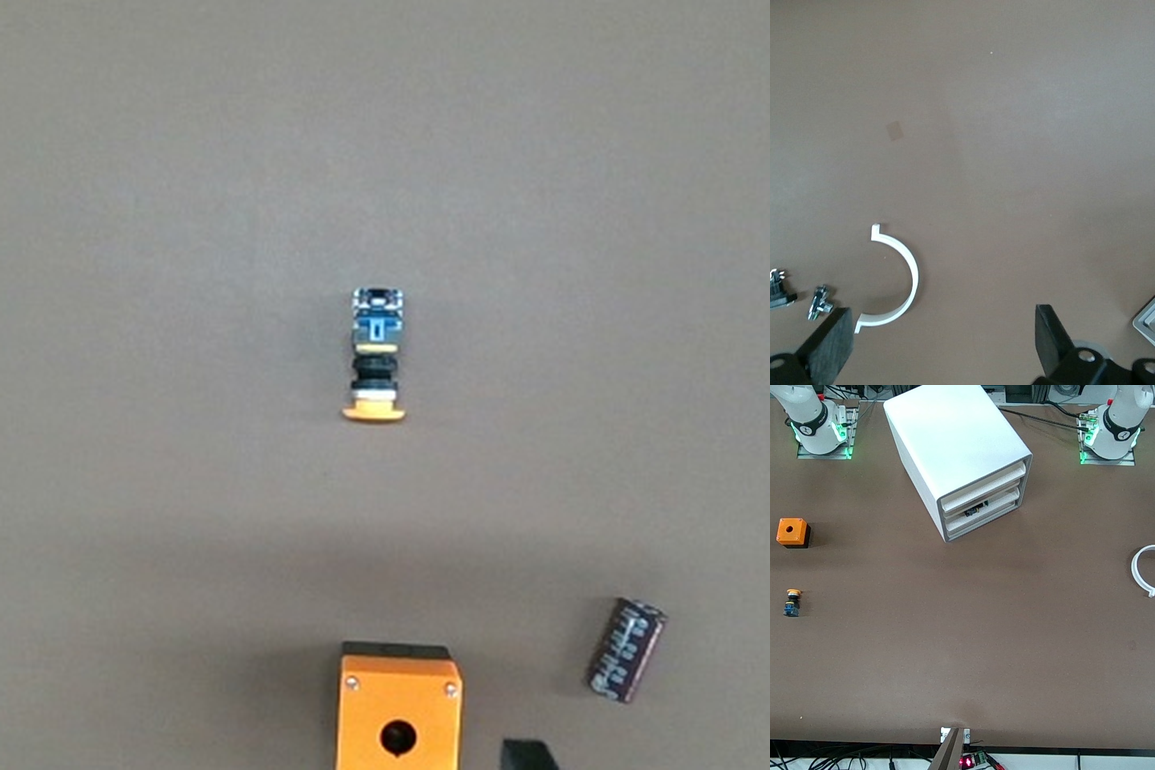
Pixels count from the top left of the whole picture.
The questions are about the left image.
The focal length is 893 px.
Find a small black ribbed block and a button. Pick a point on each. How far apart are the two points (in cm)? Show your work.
Small black ribbed block: pixel (624, 652), depth ≈ 55.9 cm
Button: pixel (378, 355), depth ≈ 54.3 cm
Difference in the image plane ≈ 24.3 cm
Depth difference = 55.9 − 54.3 = 1.6 cm
Total distance = √(difference in the image plane² + depth difference²) = √(24.3² + 1.6²) = 24.4 cm
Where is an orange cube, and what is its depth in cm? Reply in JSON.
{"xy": [401, 727], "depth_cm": 53.9}
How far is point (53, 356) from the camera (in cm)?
58.4
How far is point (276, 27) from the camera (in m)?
0.561
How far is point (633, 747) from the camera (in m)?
0.589
